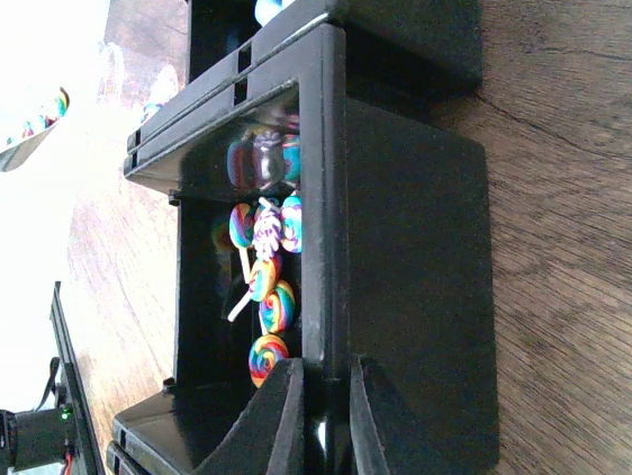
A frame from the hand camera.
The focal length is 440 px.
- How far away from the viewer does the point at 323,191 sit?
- About 8.8 cm
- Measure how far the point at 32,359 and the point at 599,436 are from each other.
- About 93.8 cm
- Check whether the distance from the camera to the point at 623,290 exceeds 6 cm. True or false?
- True
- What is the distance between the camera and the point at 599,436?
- About 11.6 cm
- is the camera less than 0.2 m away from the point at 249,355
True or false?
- False
